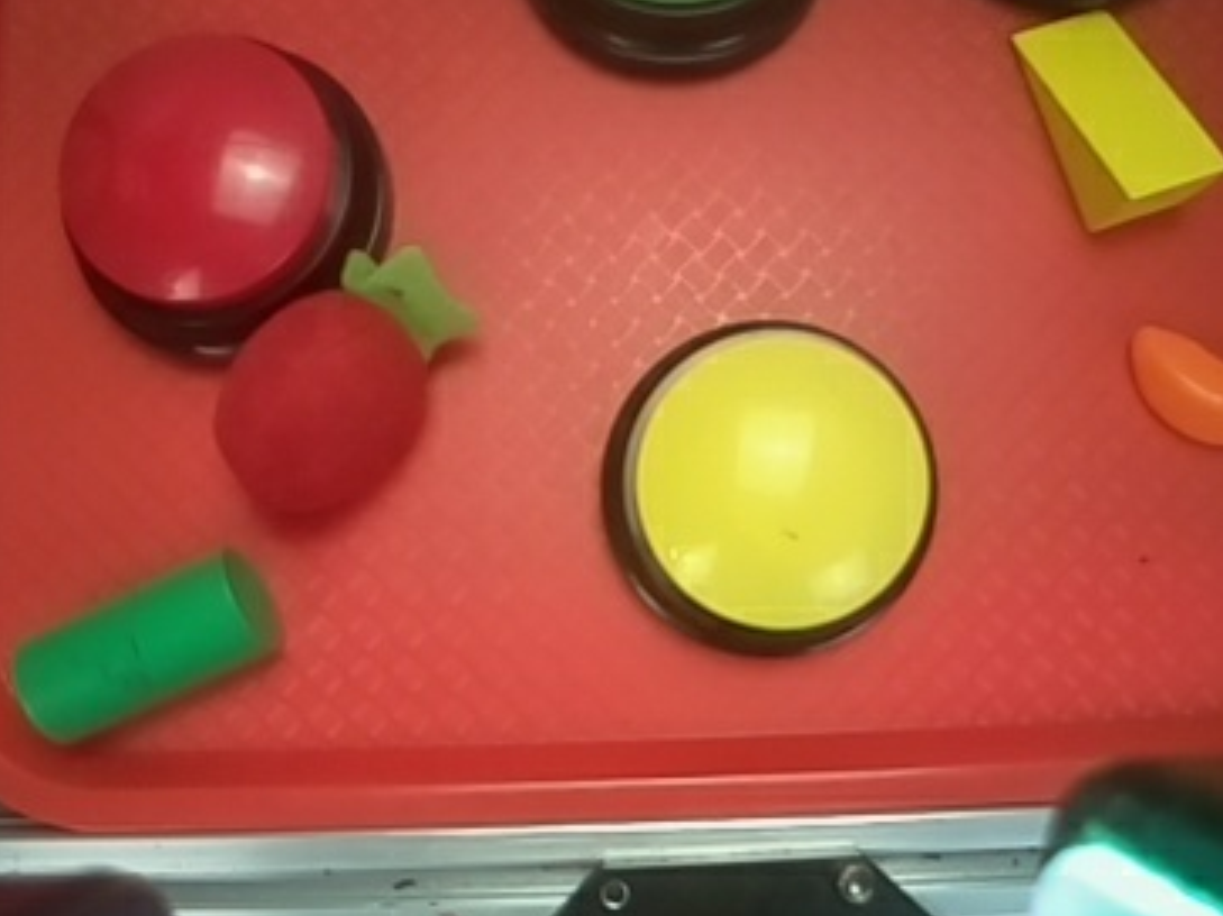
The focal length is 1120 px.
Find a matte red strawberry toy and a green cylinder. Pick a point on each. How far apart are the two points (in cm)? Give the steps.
Matte red strawberry toy: pixel (321, 399), depth ≈ 25.7 cm
Green cylinder: pixel (149, 644), depth ≈ 26.3 cm
Difference across the image ≈ 7.2 cm
Depth difference = 26.3 − 25.7 = 0.6 cm
Total distance = √(difference across the image² + depth difference²) = √(7.2² + 0.6²) = 7.2 cm
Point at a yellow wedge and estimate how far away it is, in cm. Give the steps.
Position in the image: (1116, 116)
Edge pixels: (1047, 139), (1172, 89)
Apparent size = √((1172 − 1047)² + (139 − 89)²) = 135 px
Actual size ≈ 3.4 cm
Distance from the camera = focal length × actual size ÷ apparent size = 1120 × 3.4 ÷ 135 = 28.2 cm
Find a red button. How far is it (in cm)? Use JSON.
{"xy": [207, 176], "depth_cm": 26.3}
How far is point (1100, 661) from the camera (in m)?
0.290
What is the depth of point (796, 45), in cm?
30.1
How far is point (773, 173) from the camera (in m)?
0.298
